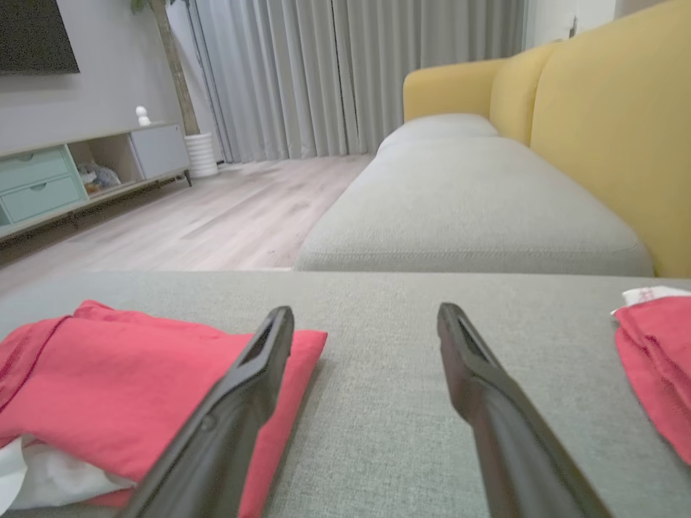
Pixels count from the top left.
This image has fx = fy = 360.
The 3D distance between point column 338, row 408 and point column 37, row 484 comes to 16.2 centimetres.
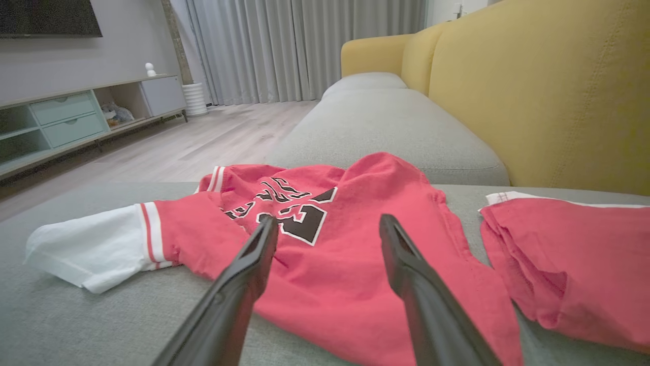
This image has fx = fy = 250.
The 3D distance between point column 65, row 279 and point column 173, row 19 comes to 349.2 centimetres.
